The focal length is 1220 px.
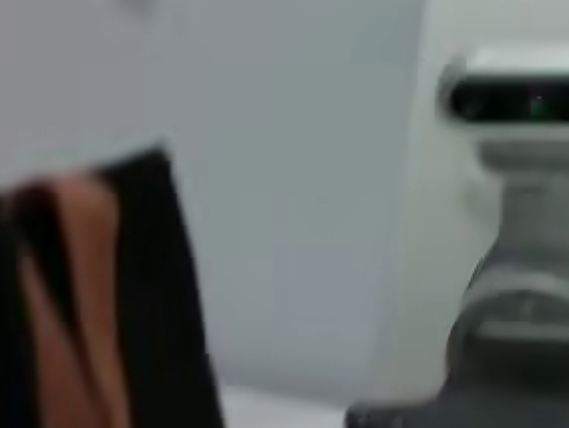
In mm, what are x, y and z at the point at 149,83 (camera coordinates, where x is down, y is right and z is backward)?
(-92, -95, -859)

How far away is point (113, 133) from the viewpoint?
0.867 m

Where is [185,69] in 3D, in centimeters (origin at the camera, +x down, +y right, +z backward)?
(-10.2, -6.9, -85.5)

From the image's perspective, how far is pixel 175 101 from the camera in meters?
0.858

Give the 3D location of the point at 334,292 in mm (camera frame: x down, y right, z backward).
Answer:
(55, 35, -859)

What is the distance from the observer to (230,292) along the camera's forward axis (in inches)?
34.16

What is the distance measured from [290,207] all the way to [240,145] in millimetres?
56

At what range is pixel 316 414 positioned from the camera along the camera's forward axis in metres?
0.830

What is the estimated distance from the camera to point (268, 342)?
0.869 metres

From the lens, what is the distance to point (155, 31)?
0.855 meters

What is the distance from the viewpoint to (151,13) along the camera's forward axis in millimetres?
854

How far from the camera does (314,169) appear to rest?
85.2 cm

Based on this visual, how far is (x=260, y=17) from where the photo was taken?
2.772 ft
